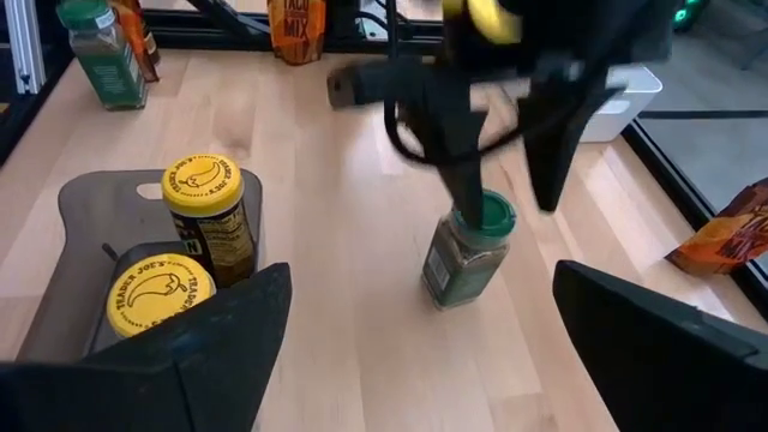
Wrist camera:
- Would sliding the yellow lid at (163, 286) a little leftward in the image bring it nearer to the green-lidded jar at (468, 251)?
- No.
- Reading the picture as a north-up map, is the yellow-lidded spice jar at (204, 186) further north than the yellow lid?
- Yes.
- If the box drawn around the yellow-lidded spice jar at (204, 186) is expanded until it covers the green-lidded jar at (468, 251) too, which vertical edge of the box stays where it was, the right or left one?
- Left.
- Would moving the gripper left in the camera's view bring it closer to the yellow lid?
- Yes.
